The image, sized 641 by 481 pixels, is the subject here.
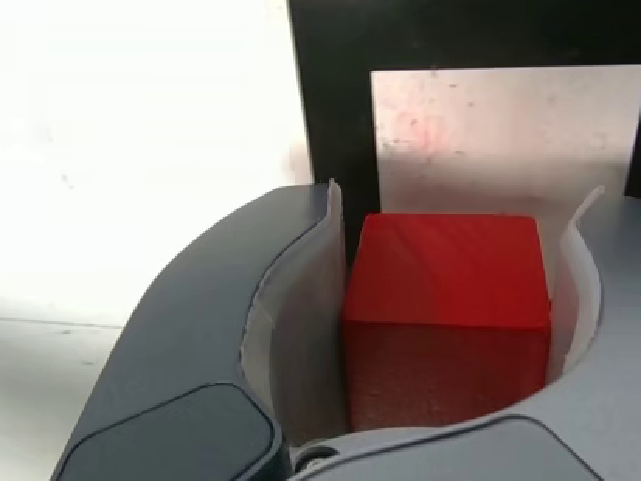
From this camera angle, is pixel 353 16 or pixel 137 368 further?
pixel 353 16

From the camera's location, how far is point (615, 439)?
0.059m

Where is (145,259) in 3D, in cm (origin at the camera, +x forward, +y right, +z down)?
(19.6, -5.6, 0.6)

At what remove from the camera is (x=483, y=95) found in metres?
0.141

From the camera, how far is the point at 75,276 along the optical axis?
0.209 metres

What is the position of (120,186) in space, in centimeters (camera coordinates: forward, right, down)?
(18.1, -5.9, -1.6)

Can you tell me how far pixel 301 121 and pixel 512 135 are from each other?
2.07 inches

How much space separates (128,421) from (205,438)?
1.1 cm

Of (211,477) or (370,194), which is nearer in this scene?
(211,477)

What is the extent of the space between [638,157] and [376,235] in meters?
0.066

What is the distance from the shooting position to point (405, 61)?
140 mm

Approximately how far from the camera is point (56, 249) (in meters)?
0.202

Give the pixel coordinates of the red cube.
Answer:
(447,315)

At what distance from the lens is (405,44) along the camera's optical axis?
13.8 cm

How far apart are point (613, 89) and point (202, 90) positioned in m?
0.099

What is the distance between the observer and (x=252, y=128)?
0.522ft

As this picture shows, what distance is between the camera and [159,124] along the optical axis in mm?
165

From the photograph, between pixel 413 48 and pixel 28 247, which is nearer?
pixel 413 48
